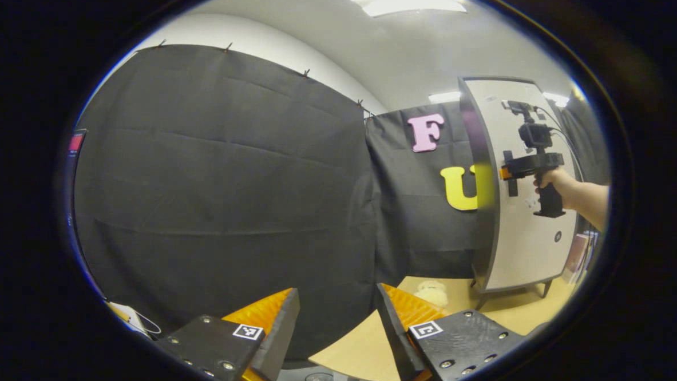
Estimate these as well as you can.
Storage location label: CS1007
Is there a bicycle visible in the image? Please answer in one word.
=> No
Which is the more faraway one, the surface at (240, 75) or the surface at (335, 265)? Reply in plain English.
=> Of the surface at (240, 75) and the surface at (335, 265), the one sitting further away is the surface at (335, 265).
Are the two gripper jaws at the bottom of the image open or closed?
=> Open, with a gap between
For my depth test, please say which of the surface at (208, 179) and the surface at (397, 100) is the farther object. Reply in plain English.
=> Ranking the surface at (208, 179) and the surface at (397, 100) by depth, the farther comes out as the surface at (397, 100).
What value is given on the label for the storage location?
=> The storage location label is CS1007.
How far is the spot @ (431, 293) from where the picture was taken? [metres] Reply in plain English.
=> Relative to the camera, the spot @ (431, 293) sits at a depth of 0.52 m.
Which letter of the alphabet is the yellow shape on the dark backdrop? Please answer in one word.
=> U
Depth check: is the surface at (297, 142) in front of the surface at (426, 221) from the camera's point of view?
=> Yes
